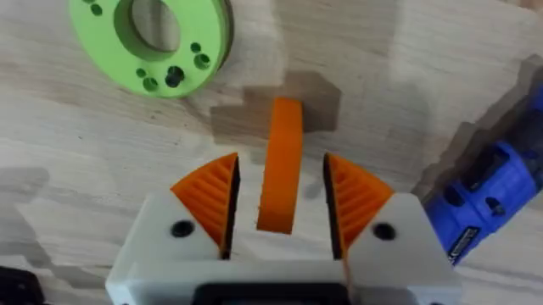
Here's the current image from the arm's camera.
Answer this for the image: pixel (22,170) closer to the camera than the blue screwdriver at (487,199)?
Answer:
No.
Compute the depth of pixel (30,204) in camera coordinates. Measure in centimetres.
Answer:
29.4 centimetres.
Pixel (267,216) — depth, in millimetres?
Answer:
162 millimetres.
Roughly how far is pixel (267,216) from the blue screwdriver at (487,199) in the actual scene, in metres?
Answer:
0.157 metres.
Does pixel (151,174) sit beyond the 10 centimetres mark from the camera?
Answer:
Yes.
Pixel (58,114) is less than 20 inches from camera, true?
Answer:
Yes.
